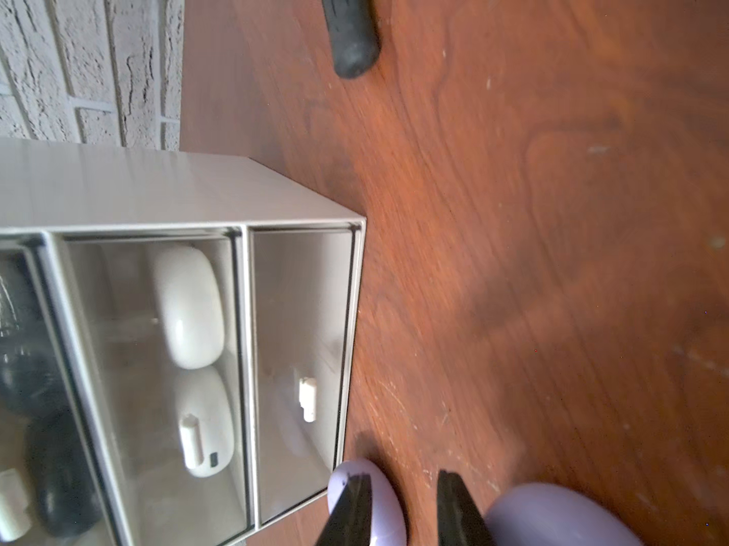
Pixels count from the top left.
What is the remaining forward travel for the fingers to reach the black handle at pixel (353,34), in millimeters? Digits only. 80
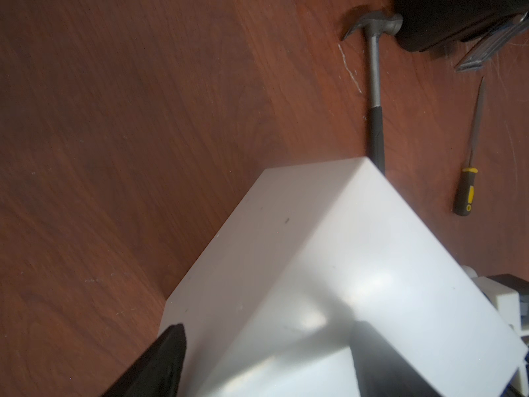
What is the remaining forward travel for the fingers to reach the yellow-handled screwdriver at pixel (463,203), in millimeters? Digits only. 209
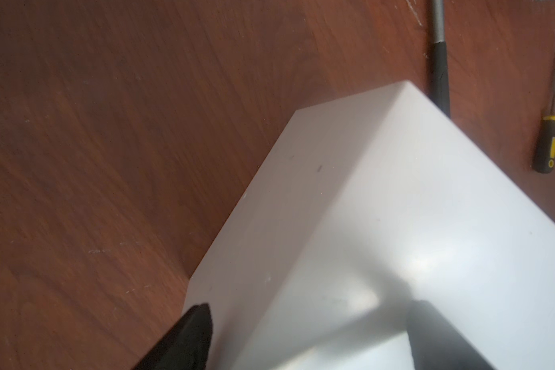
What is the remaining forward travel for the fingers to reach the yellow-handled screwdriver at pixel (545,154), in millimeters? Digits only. 210
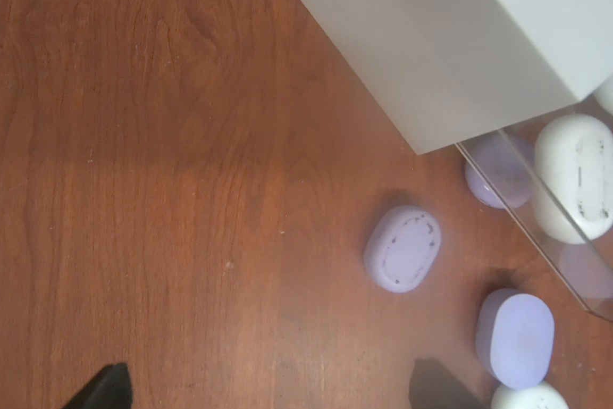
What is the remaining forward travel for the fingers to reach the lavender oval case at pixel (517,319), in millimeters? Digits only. 109
